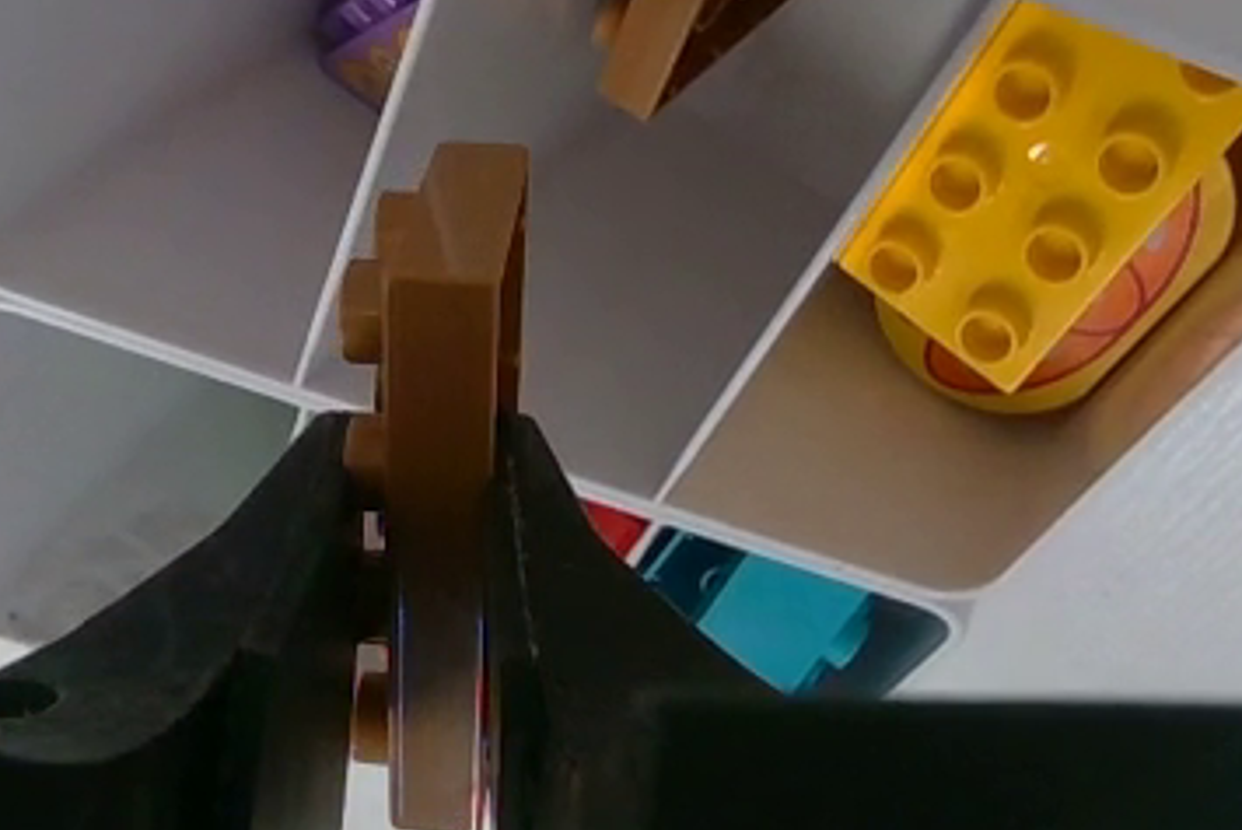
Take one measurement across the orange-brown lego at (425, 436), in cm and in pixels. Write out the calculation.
True size ~ 6.9 cm
Endpoints: (410, 826), (437, 147)
Size in the image = sqrt((437 - 410)**2 + (826 - 147)**2) = 680 px
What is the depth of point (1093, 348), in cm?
21.0
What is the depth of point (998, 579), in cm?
20.0
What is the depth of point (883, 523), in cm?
20.9
